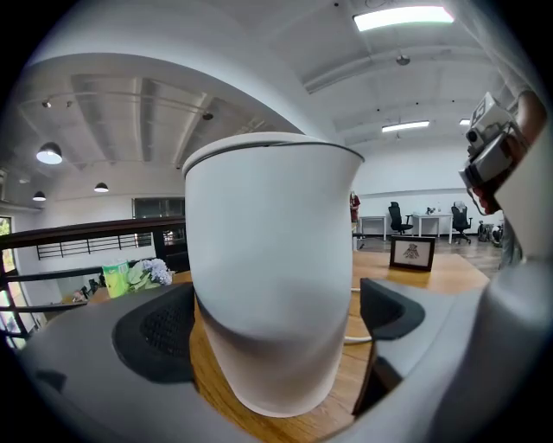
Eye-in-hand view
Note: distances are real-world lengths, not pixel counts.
distance between the point at [360, 177] and the point at [312, 266] ... 4.98 m
the point at [313, 125] to the point at [353, 126] straight line ... 1.97 m
direct distance the point at [244, 164]–the point at [365, 153] ... 5.23 m
the point at [360, 177] camera distance ... 3.91 m
